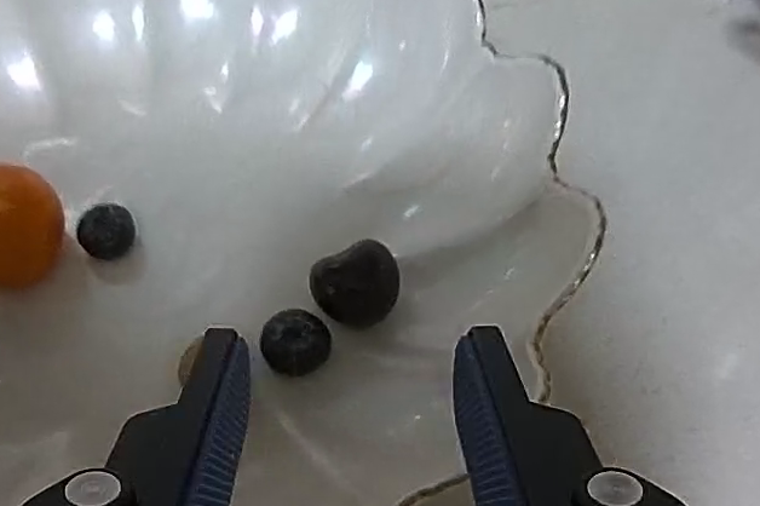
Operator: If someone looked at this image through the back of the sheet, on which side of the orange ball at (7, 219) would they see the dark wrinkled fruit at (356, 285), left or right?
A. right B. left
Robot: B.
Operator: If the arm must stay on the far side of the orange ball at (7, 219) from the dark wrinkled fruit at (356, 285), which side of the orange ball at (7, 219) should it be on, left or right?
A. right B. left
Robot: B.
